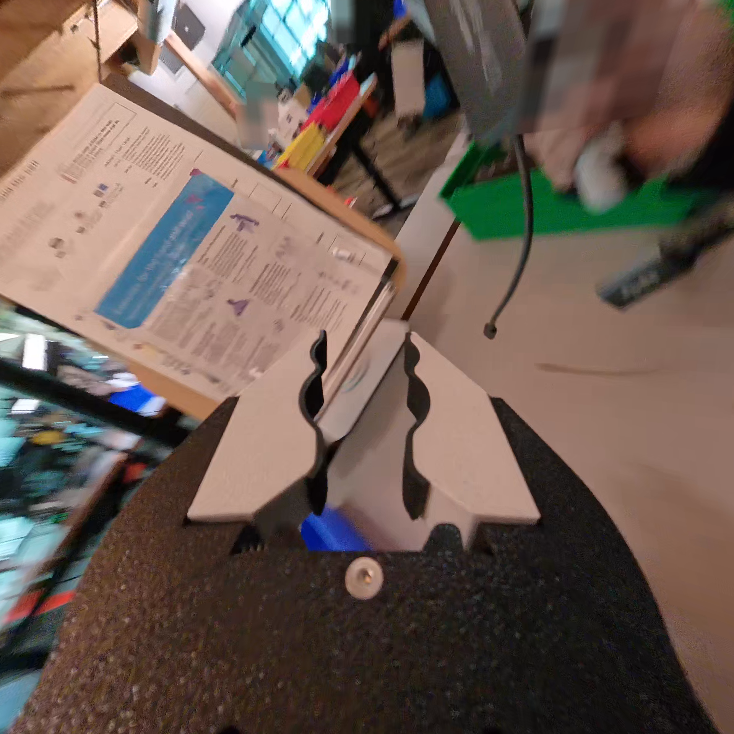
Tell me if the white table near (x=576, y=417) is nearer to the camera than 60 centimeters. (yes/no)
Yes
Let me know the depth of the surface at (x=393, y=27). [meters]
2.490 meters from the camera.
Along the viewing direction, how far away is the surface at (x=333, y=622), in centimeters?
About 4.5 centimeters.
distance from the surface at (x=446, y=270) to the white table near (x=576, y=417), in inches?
That's roughly 13.0 inches.
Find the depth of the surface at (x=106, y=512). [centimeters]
Depth: 137.2 centimeters.
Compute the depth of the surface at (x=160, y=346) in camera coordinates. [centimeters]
The camera is 35.9 centimeters from the surface at (x=160, y=346).
